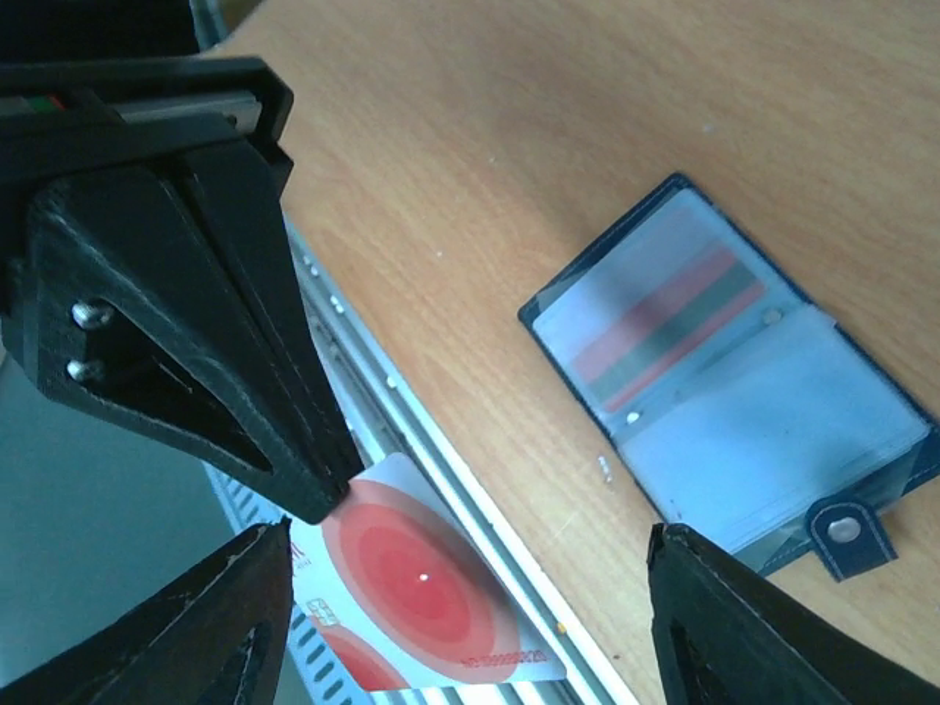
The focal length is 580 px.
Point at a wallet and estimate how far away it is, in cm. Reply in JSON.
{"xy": [765, 436], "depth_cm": 22.4}
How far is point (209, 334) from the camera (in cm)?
10.9
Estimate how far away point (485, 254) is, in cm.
32.0
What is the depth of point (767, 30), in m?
0.257
